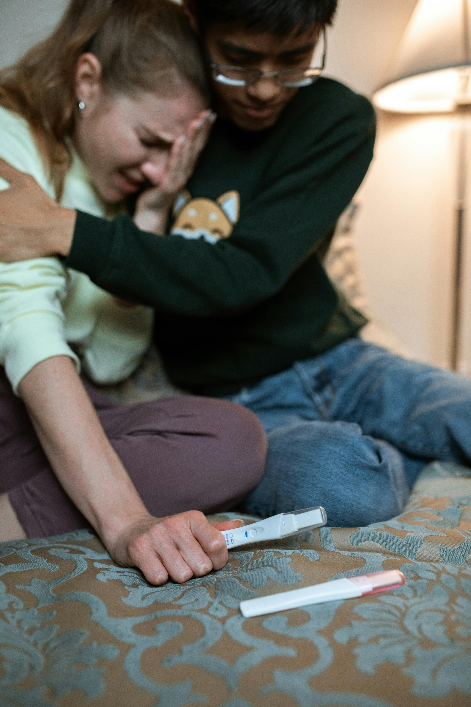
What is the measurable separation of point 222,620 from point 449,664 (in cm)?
17

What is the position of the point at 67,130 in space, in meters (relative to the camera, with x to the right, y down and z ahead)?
(-0.28, -0.38, 0.87)

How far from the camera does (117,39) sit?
32.6 inches

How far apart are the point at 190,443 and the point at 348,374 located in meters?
0.40

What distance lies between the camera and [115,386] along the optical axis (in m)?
1.06

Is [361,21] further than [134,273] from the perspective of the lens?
Yes

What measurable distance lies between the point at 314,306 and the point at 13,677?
0.77m

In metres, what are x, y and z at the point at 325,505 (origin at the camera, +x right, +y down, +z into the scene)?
(0.11, 0.19, 0.63)

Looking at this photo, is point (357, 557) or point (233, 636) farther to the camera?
point (357, 557)

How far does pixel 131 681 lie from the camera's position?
341mm

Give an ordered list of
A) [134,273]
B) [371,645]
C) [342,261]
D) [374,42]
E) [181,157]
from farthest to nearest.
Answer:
[374,42] > [342,261] > [181,157] > [134,273] > [371,645]

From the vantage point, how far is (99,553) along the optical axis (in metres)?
0.56

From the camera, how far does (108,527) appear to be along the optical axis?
1.88 feet

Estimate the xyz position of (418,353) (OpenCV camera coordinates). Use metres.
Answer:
(0.68, 0.00, 1.92)

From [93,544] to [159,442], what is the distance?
0.52 feet

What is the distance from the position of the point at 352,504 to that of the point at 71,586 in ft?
1.10

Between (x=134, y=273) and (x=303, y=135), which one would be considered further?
(x=303, y=135)

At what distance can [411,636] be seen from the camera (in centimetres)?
38

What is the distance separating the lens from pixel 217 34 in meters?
0.79

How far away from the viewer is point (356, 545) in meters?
0.53

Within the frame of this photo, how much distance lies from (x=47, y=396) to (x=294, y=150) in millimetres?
578

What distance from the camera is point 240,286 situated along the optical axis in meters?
0.78

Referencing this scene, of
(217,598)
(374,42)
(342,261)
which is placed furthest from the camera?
(374,42)
